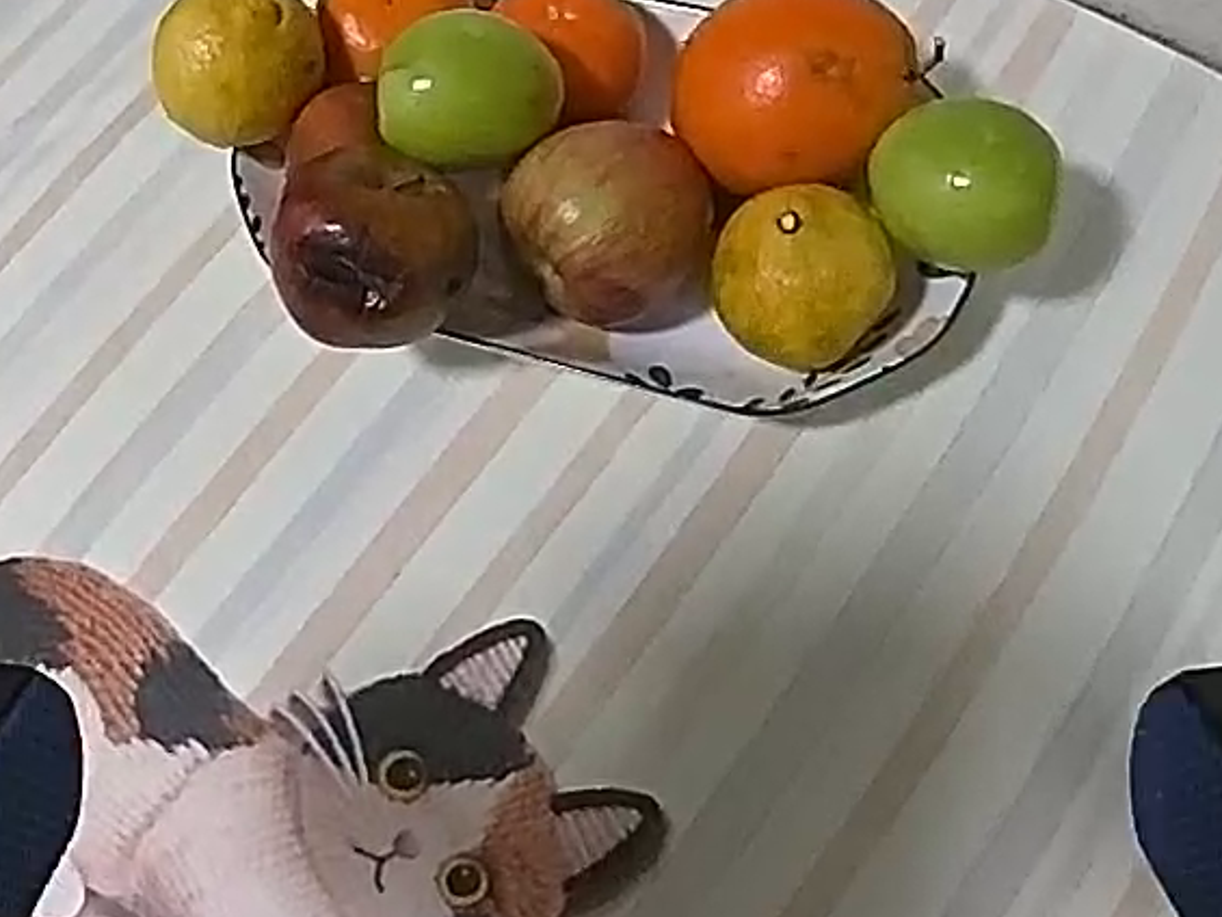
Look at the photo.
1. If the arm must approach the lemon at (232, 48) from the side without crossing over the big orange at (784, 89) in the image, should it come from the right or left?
left
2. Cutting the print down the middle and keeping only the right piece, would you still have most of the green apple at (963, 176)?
yes
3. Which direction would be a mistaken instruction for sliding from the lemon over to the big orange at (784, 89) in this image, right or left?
left
